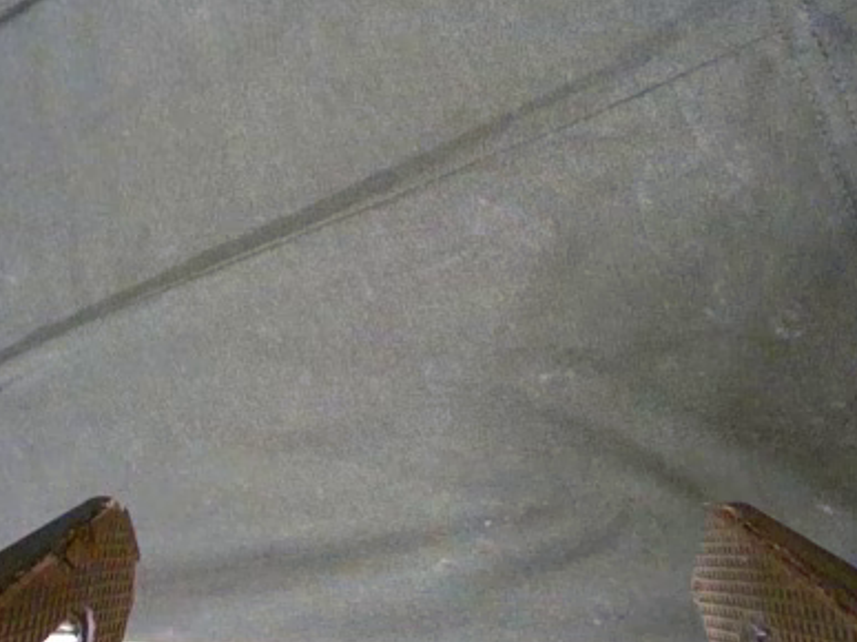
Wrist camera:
(1) What do the fingertips have to move, sideways, up/down and forward/back, to reach the black fabric located at (448, 209)? A rough figure will do.
Solution: right by 1 centimeter, up by 0 centimeters, forward by 13 centimeters
